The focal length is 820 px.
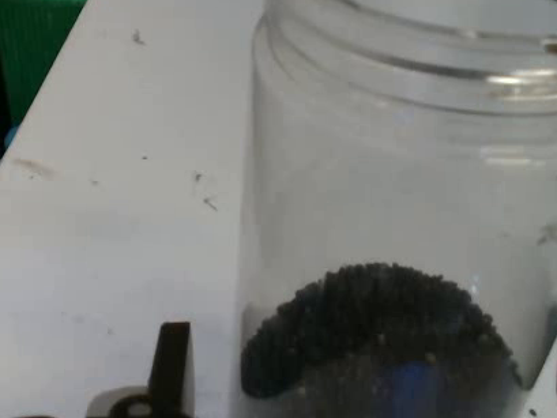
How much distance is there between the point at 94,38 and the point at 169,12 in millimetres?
53

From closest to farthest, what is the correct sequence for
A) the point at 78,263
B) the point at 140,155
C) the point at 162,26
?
the point at 78,263
the point at 140,155
the point at 162,26

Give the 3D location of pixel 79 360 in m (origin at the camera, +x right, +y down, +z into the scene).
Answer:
(-0.069, 0.053, 0.285)

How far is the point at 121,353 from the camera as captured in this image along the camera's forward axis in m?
0.289

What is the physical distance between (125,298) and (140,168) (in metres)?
0.082

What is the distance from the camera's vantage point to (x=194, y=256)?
32.9 cm

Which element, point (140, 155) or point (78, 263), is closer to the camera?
point (78, 263)

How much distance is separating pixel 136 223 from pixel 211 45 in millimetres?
157

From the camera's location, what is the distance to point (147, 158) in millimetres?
377

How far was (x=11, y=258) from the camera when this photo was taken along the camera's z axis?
0.321m

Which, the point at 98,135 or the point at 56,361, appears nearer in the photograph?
the point at 56,361

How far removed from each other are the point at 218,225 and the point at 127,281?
1.94 inches

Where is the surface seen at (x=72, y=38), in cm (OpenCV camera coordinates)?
(-11.5, -9.6, 45.6)

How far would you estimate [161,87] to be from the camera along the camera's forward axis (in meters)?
0.424

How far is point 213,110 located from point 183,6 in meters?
0.115

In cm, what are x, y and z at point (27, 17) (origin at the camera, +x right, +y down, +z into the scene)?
(-21.2, -16.3, 68.7)

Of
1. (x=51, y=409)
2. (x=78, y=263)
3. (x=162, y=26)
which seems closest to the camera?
(x=51, y=409)

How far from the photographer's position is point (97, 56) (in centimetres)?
44.3

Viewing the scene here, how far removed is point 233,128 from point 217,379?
153 millimetres

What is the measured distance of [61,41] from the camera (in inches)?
27.44

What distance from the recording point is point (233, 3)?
0.503 meters

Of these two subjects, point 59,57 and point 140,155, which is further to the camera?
point 59,57

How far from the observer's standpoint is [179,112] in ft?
1.337
